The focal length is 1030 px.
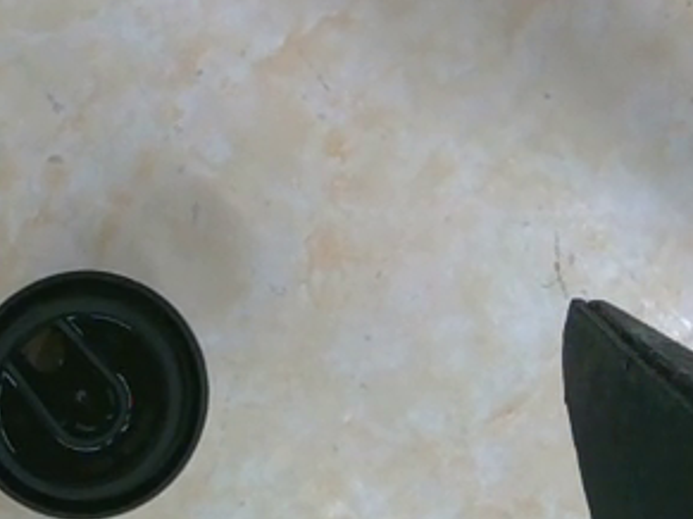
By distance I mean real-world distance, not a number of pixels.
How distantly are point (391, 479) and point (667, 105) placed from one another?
222 mm

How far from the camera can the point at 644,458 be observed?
12.2 cm

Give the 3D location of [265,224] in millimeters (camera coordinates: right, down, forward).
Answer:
(-39, -16, 477)

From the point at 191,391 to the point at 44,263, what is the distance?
0.426 feet

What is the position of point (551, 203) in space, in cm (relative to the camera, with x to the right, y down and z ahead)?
(9.5, -2.7, 49.5)

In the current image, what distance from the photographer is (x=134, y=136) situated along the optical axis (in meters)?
0.471

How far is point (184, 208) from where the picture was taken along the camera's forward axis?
18.59 inches

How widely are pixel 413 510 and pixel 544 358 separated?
0.304 ft

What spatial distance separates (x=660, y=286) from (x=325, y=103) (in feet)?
0.593

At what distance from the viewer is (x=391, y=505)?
0.478 metres

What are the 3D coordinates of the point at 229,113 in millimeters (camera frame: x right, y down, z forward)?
(-56, -69, 477)

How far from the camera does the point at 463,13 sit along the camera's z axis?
49.4 centimetres

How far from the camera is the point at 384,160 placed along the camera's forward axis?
0.486 metres

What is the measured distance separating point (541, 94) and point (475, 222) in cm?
7.1

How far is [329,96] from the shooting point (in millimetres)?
484

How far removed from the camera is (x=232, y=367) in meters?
0.472

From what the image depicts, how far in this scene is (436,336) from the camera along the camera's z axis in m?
0.485

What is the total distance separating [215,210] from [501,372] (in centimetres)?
15.2
